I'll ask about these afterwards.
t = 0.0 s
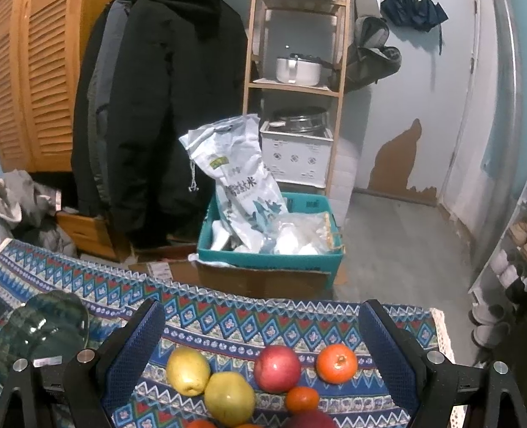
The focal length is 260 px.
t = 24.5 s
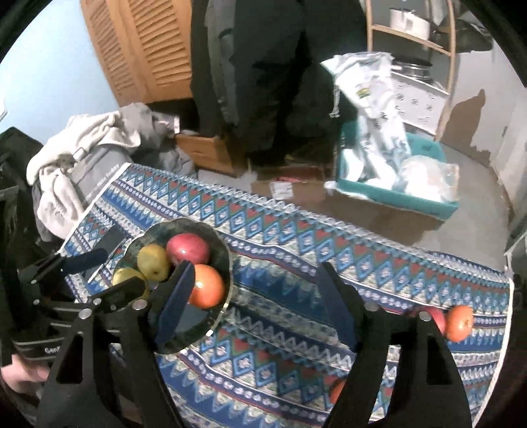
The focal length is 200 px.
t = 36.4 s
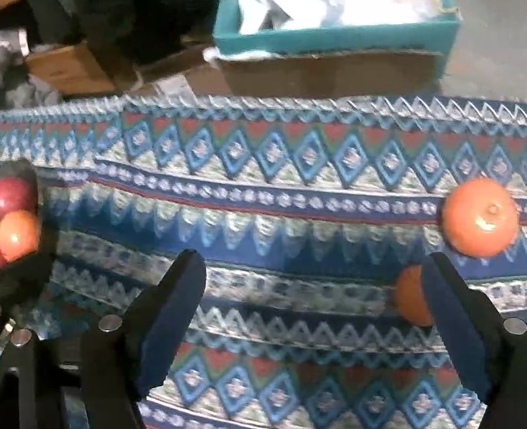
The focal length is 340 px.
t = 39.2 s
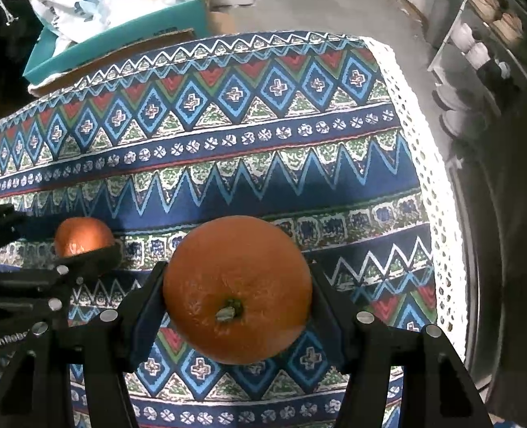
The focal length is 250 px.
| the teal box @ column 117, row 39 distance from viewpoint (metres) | 0.274 |
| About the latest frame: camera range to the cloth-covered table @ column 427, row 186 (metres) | 0.154 |
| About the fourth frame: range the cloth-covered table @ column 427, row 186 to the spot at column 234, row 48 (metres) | 0.196 |
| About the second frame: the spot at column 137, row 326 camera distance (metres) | 0.053 |
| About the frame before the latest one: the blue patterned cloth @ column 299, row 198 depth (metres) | 0.295 |
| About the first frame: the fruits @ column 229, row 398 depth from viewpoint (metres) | 0.265 |
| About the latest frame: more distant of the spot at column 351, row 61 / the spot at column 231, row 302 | spot at column 351, row 61 |
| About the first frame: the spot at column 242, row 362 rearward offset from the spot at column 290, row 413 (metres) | 0.069 |
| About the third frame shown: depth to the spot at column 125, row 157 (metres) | 0.323 |
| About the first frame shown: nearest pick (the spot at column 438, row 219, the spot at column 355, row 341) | spot at column 355, row 341 |
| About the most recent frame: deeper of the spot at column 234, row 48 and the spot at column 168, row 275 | spot at column 234, row 48 |
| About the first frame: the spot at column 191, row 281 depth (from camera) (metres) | 0.844 |
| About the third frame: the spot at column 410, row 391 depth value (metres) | 0.219 |
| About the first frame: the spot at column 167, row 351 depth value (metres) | 0.357 |
